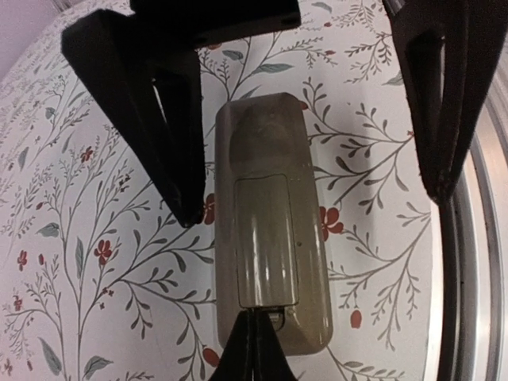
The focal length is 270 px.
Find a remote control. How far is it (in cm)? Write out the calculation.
Pixel: (262, 134)
Endpoints: (216, 229), (321, 222)
Size in pixels = √((321 − 216)² + (229 − 222)²) = 105 px
Physical size ≈ 4.6 cm
Depth = focal length × physical size / size in pixels = 270 × 4.6 / 105 = 11.8 cm
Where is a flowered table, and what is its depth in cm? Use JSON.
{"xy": [79, 238], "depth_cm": 15.6}
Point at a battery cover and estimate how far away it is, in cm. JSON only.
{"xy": [267, 238], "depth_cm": 10.9}
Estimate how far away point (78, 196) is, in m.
0.173
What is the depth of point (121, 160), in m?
0.178
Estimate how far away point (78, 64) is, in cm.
6.1
